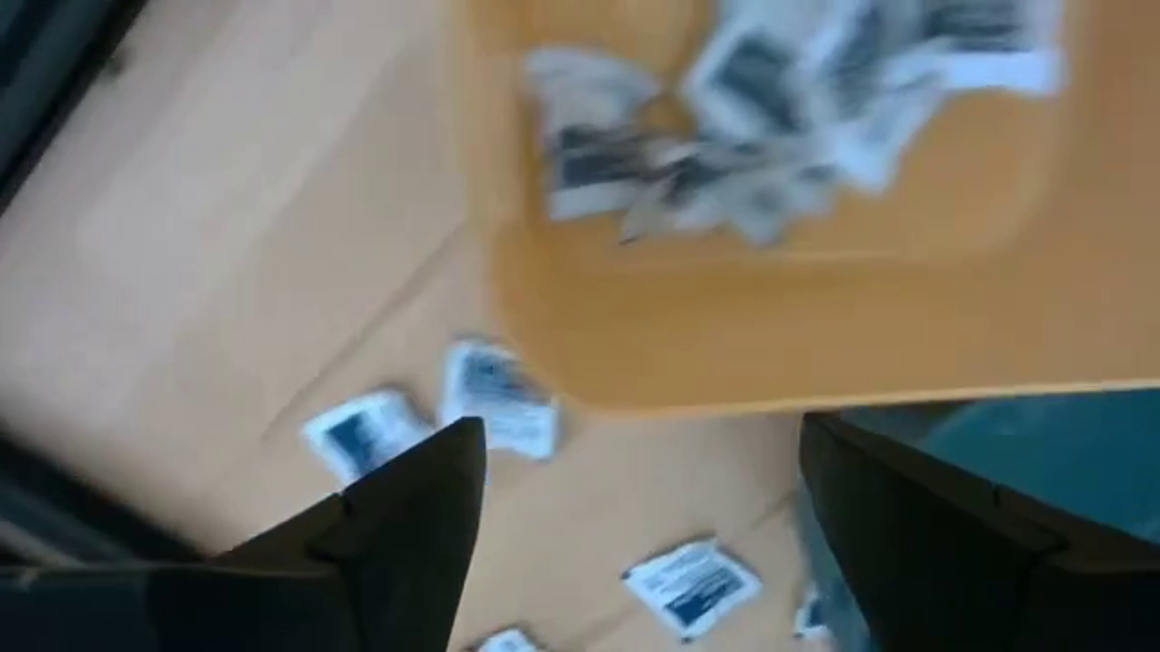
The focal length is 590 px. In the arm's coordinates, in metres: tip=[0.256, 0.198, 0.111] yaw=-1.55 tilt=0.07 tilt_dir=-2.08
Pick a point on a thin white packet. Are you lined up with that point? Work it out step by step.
Thin white packet: at (368, 428)
Going straight down, the gripper lands at: (596, 273)
Offset right in the image ~ -0.091 m
Offset up in the image ~ -0.064 m
Image right, in the arm's axes = (cos(yaw), sin(yaw)) = (cos(-1.55), sin(-1.55)) = (0.021, -1.000)
Image up, in the arm's axes = (-sin(yaw), cos(yaw)) = (1.000, 0.021)
Move = offset right * image right + offset up * image up = -0.091 * (0.021, -1.000) + (-0.064) * (1.000, 0.021) = (-0.066, 0.090) m
New position = tip + move = (0.256, 0.198) + (-0.066, 0.090) = (0.190, 0.288) m
Distance to move = sqrt((-0.066)**2 + 0.090**2) = 0.112 m
Lined up (within 0.02 m)? 0.112 >= 0.02, so no
